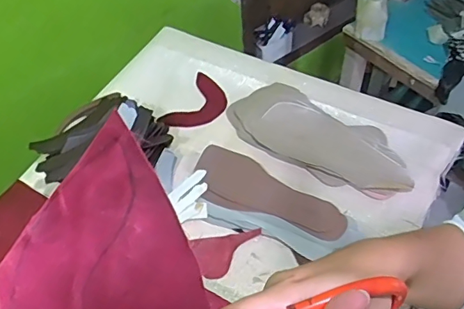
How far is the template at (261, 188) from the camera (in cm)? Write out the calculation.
Edges: (194, 167), (347, 220)
True size ≈ 25.0 cm
Size in the image = sqrt((347 - 194)^2 + (220 - 167)^2) = 162 px
Focal length ≈ 480 px
Distance from the camera = focal length * true size / size in the image = 480 * 25.0 / 162 = 74.1 cm
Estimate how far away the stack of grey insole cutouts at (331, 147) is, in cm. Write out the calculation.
Edges: (235, 101), (413, 187)
True size ≈ 32.7 cm
Size in the image = sqrt((413 - 235)^2 + (187 - 101)^2) = 198 px
Distance from the camera = focal length * true size / size in the image = 480 * 32.7 / 198 = 79.3 cm
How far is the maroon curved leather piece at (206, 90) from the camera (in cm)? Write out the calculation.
Edges: (211, 78), (170, 126)
True size ≈ 11.5 cm
Size in the image = sqrt((211 - 170)^2 + (126 - 78)^2) = 63 px
Distance from the camera = focal length * true size / size in the image = 480 * 11.5 / 63 = 87.6 cm
